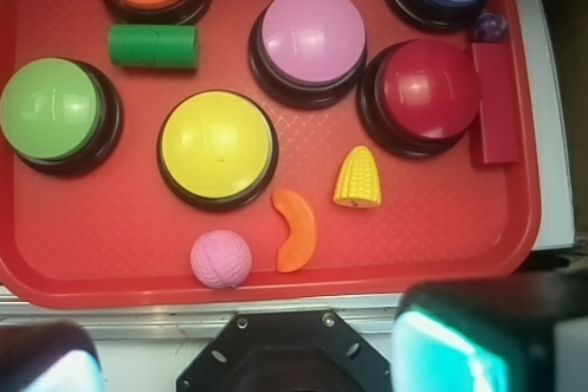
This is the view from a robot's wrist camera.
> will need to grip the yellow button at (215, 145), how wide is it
0.082 m
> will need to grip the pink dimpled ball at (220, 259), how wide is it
0.042 m
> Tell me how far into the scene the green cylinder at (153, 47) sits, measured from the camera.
0.275 m
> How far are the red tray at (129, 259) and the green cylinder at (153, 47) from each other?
0.154 m
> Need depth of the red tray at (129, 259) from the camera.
0.288 m
